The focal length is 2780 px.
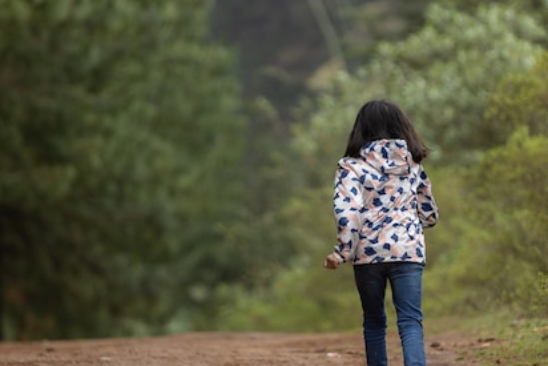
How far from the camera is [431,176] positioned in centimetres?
4646

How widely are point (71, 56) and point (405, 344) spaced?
29.9m

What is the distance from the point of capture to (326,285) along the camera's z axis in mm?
51809

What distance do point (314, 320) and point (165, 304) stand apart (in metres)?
19.4

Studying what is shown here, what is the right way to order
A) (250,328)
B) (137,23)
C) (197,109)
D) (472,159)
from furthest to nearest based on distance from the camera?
(197,109), (250,328), (137,23), (472,159)

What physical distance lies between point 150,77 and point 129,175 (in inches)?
208

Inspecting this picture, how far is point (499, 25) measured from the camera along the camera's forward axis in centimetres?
4474

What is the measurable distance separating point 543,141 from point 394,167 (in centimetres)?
1052

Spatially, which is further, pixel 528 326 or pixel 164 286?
pixel 164 286

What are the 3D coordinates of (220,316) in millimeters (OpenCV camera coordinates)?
(-1371, 3386, 70842)

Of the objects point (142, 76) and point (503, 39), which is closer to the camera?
point (503, 39)

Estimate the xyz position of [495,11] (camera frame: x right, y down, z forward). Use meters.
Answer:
(3.60, -2.79, 45.37)

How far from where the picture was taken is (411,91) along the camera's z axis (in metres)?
44.3

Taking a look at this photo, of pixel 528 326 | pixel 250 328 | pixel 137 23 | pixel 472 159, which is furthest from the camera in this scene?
pixel 250 328

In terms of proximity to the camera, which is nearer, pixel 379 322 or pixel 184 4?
pixel 379 322

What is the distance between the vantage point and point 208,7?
76.1 metres

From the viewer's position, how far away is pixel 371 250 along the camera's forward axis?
51.7 ft

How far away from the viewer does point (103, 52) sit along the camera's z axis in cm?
4756

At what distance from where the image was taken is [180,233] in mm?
66664

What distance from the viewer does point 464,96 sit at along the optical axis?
42.9 m

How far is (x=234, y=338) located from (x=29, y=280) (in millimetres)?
24070

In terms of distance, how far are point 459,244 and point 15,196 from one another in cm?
727

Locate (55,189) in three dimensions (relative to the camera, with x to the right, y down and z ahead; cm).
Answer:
(-348, 11, 4429)
